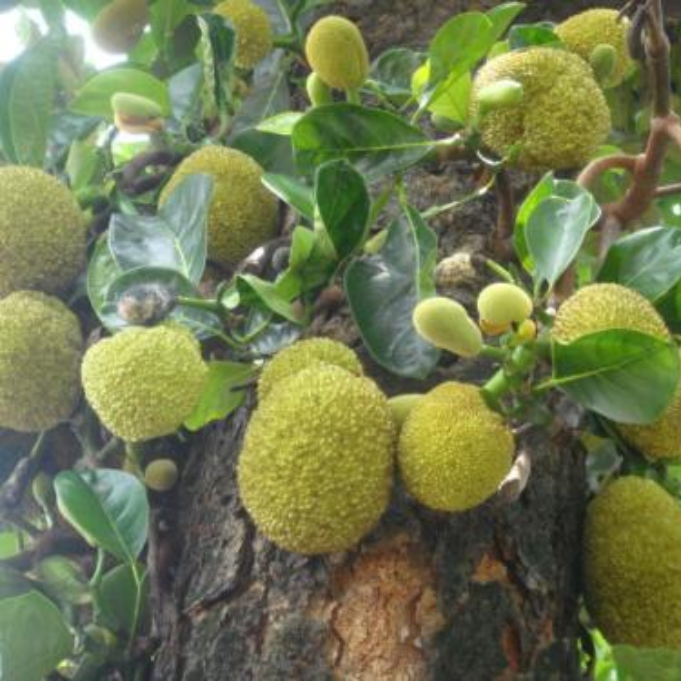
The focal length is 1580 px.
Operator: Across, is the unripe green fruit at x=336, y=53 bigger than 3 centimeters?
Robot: yep
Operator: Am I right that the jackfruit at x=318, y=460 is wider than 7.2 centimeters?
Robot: yep
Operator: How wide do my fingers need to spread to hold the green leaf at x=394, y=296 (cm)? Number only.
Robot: 8
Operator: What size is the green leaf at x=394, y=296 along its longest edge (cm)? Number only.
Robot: 16
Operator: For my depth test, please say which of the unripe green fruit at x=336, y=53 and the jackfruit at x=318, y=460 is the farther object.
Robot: unripe green fruit
